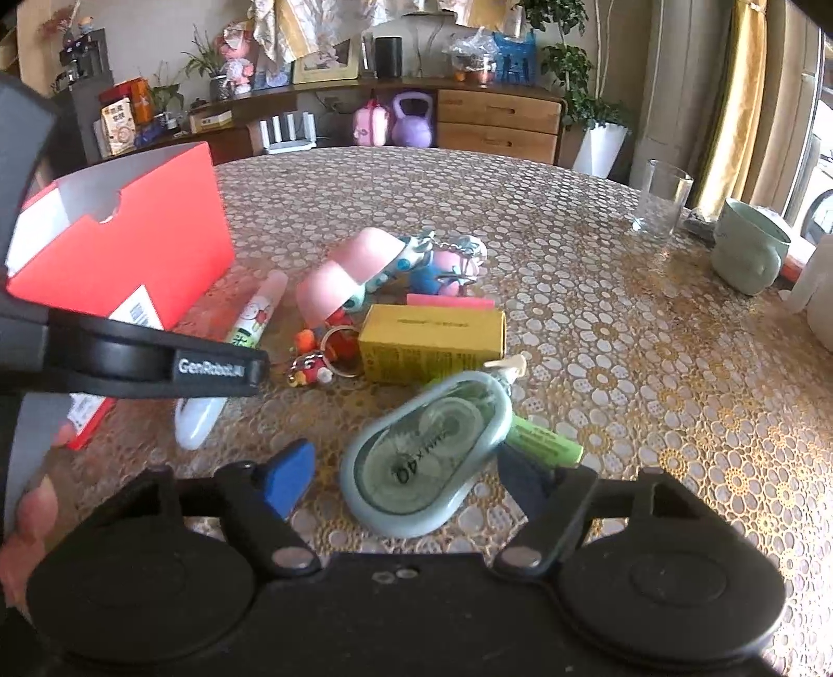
depth at the yellow box @ (435, 341)	17.9 cm
the pale green correction tape dispenser @ (432, 453) span	6.6 cm
farther from camera (the blue-and-pink keychain toy @ (443, 258) vs the green tube @ (544, 443))	The blue-and-pink keychain toy
